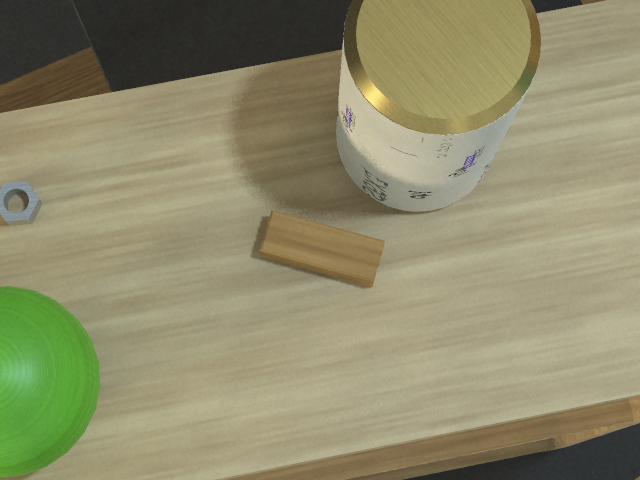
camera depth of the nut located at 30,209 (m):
0.566
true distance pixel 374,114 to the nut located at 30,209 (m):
0.169
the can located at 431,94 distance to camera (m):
0.459
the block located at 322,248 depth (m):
0.560
